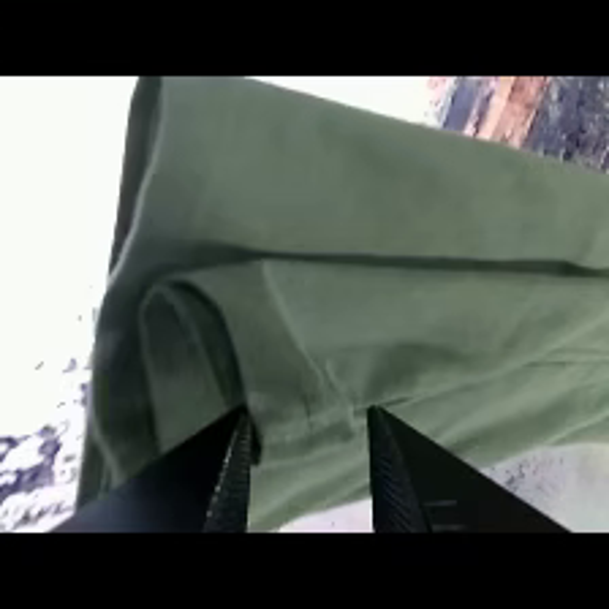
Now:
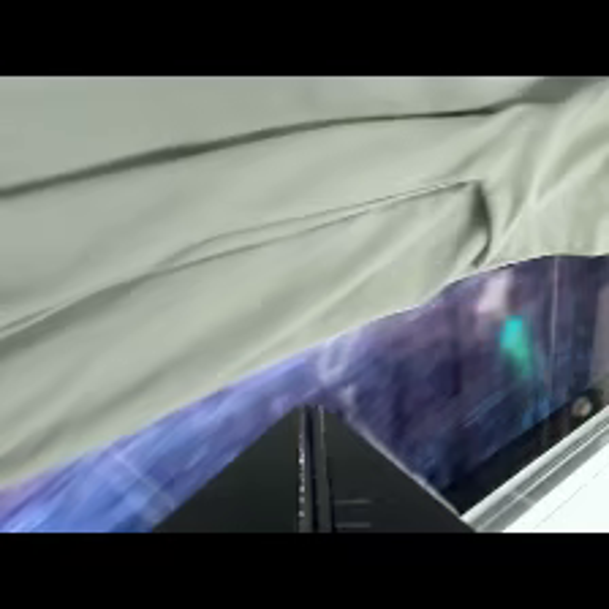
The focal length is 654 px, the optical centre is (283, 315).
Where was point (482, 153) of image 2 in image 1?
out of view
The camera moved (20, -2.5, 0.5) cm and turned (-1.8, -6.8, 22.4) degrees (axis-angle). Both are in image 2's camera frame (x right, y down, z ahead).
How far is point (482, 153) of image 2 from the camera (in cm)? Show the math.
Match in image 1: out of view, so can't triangulate
Depth ~ 43.3 cm
